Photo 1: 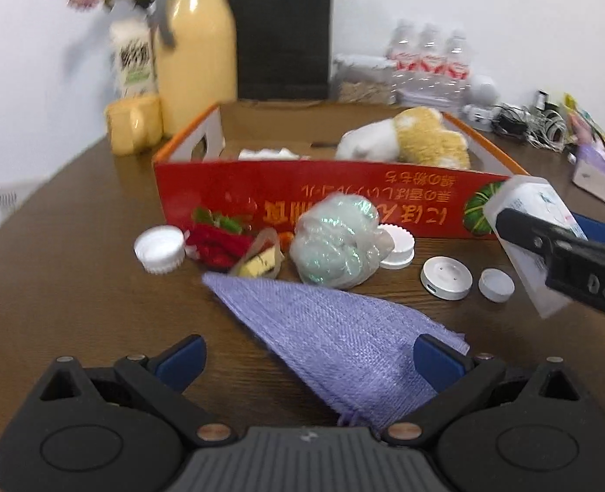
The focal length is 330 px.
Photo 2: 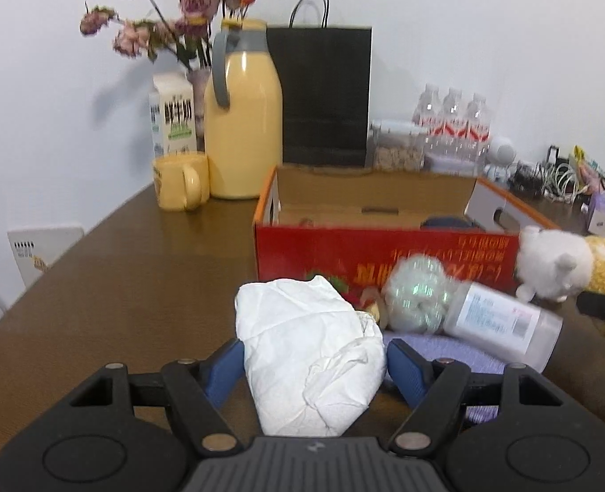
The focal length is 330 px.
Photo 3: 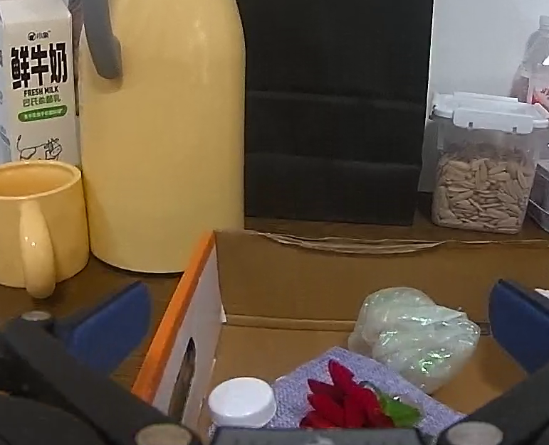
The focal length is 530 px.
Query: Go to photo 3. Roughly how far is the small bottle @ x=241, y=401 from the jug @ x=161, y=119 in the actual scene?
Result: Somewhere around 0.224 m.
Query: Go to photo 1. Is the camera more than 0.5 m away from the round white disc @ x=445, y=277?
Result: no
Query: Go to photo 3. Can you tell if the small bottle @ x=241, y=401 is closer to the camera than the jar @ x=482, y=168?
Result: yes
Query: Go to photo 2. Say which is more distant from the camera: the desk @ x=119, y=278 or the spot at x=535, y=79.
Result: The spot at x=535, y=79 is the more distant one.
